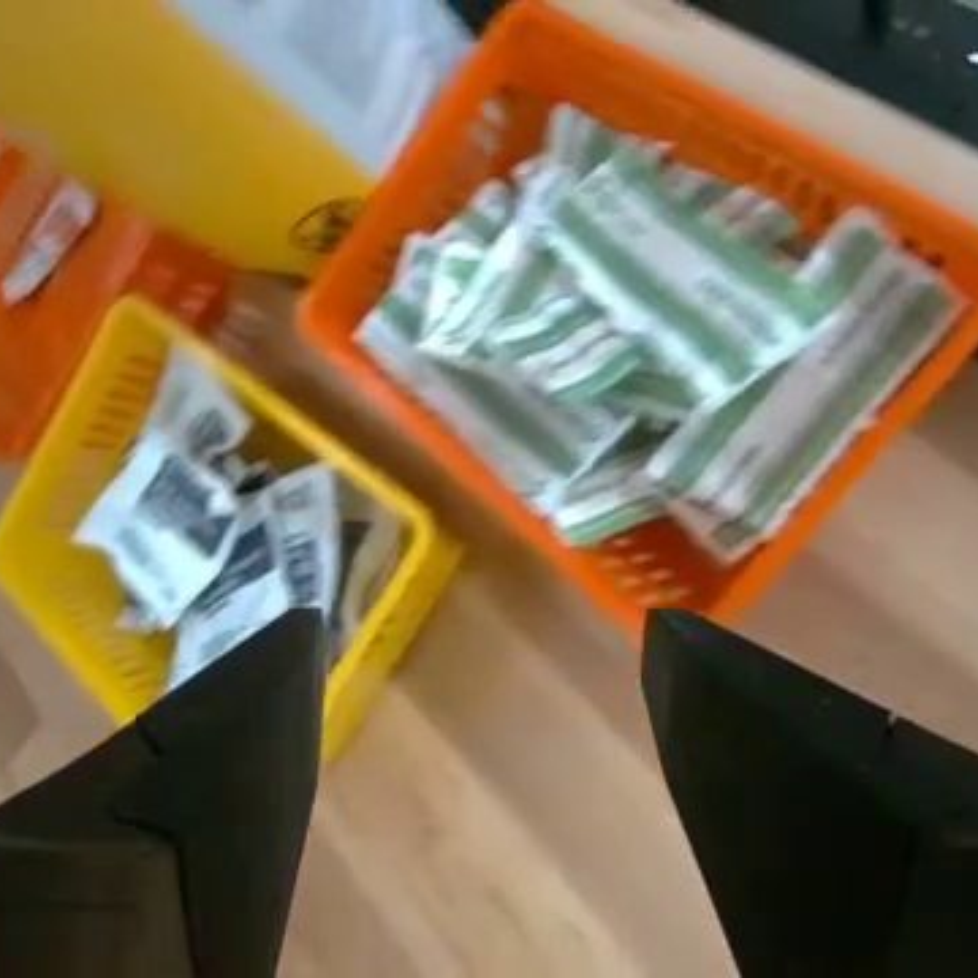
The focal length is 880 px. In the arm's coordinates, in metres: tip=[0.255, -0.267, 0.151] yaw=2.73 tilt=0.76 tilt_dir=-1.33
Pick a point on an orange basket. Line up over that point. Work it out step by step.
Orange basket: pixel (941, 273)
Going straight down, the gripper lands at: (736, 665)
Gap right in the image ≈ 0.059 m
Gap up in the image ≈ 0.082 m
Image right, in the arm's axes = (cos(yaw), sin(yaw)) = (cos(2.73), sin(2.73)) = (-0.916, 0.400)
Image up, in the arm's axes = (-sin(yaw), cos(yaw)) = (-0.400, -0.916)
Move = gap right * image right + gap up * image up = 0.059 * (-0.916, 0.400) + 0.082 * (-0.400, -0.916) = (-0.087, -0.052) m
Goal = tip + move = (0.255, -0.267) + (-0.087, -0.052) = (0.168, -0.319) m
Distance to move = sqrt((-0.087)^2 + (-0.052)^2) = 0.101 m
Lined up already (within 0.02 m)? 0.101 >= 0.02, so no
